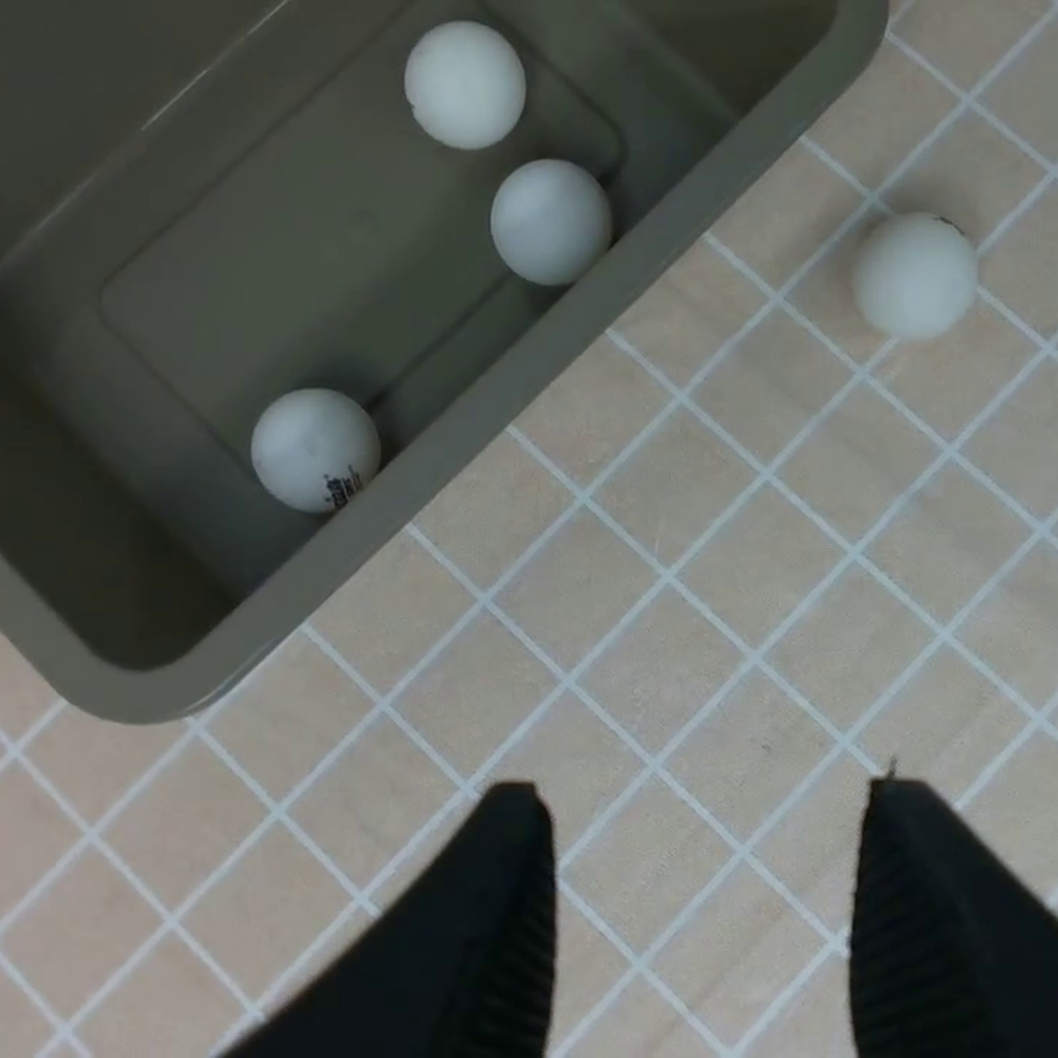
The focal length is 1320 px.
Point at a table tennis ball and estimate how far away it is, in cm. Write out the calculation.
Pixel: (462, 63)
Opposite edges: (404, 85), (525, 85)
Size in the image = 525 − 404 = 121 px
True size ≈ 3.9 cm
Distance = focal length × true size ÷ size in the image = 1320 × 3.9 ÷ 121 = 42.5 cm
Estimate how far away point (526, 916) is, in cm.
9.0
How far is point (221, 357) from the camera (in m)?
0.465
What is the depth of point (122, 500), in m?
0.450
